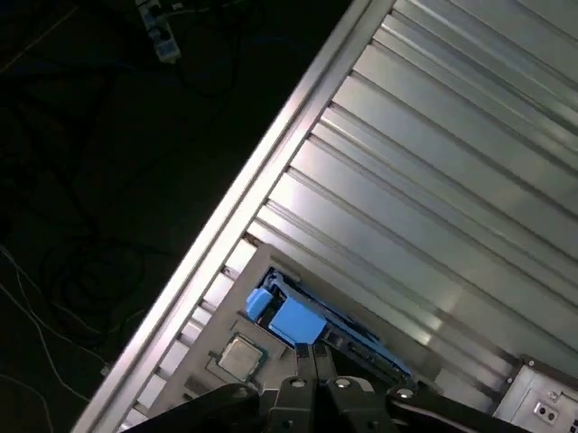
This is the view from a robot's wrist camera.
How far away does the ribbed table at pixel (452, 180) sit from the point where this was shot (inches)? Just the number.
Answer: 14.4
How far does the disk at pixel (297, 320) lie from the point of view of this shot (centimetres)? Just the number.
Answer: 19.7
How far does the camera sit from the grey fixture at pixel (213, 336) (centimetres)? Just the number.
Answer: 34.2
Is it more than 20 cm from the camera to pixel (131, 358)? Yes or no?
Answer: yes
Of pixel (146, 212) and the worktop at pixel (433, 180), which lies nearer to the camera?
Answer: worktop at pixel (433, 180)
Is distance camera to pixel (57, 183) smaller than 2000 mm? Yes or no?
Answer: yes
